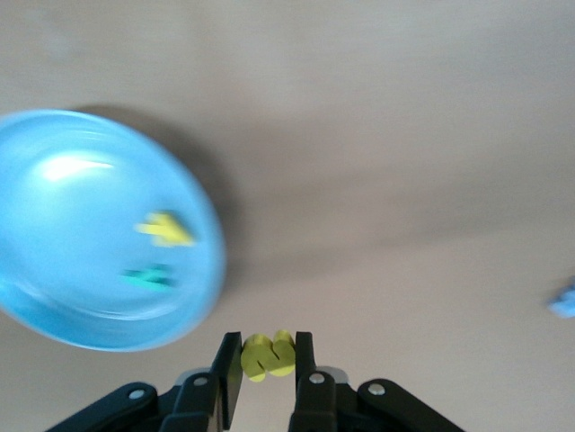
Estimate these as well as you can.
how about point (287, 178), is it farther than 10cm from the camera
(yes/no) yes
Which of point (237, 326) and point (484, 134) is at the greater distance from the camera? point (237, 326)
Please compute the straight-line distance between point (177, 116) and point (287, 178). about 8.9cm
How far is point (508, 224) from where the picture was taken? about 26.7cm
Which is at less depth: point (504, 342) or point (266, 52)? point (266, 52)
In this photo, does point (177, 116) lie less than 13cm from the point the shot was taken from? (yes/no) no
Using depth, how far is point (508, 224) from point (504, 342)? about 11.6cm
